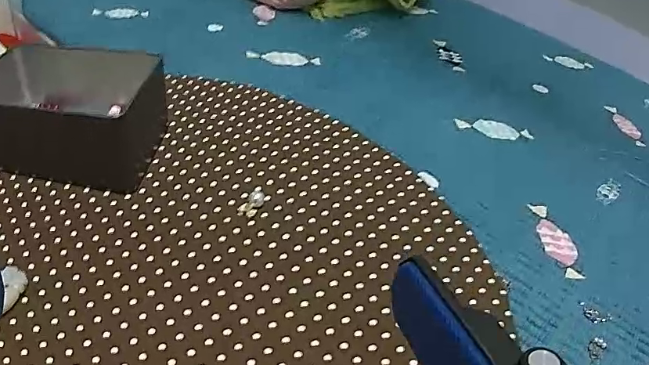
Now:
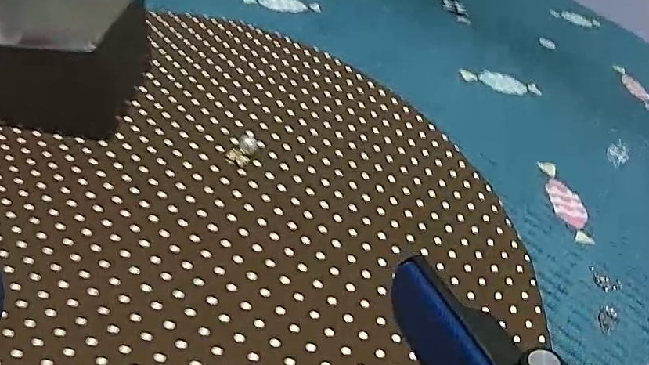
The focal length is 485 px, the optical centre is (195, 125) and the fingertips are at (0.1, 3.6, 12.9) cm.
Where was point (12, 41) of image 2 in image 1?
[39, 103]
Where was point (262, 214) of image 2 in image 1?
[270, 259]
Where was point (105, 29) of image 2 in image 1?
[129, 97]
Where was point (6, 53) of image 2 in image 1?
[37, 115]
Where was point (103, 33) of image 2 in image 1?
[128, 100]
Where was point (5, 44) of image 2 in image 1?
[34, 106]
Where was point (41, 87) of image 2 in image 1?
[70, 146]
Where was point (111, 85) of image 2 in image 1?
[133, 145]
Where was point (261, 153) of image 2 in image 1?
[268, 205]
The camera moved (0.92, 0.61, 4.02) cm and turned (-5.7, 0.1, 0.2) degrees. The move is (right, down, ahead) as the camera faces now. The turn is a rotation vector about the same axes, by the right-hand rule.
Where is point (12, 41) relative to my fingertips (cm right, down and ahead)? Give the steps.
Match in image 1: (39, 103)
Lens distortion: too large to triangulate
Estimated depth ≈ 27.7 cm
Right of the camera ≈ -11.2 cm
Down from the camera ≈ -5.1 cm
From the fingertips = (right, down, depth) − fingertips = (-11.2, -5.1, 27.7) − (0.1, 3.6, 12.9) = (-11.3, -8.7, 14.8) cm
Between the fingers? no
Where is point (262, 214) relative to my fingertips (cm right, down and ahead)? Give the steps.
Match in image 1: (270, 259)
Lens distortion: small
With the camera's turn undone = (270, 259) rotated by (5.7, -0.1, -0.2) degrees = (268, 208)
Disparity in x = 268 − 262 = 6 px, too small to triangulate
Estimated depth ≈ 25.8 cm
Right of the camera = (x − centre x) × depth ÷ focal length = (262 − 195) × 25.8 ÷ 485 = 3.6 cm
Down from the camera = (y − centre y) × depth ÷ focal length = (214 − 125) × 25.8 ÷ 485 = 4.7 cm
From the fingertips = (right, down, depth) − fingertips = (3.6, 4.7, 25.8) − (0.1, 3.6, 12.9) = (3.5, 1.1, 12.9) cm
Between the fingers? no
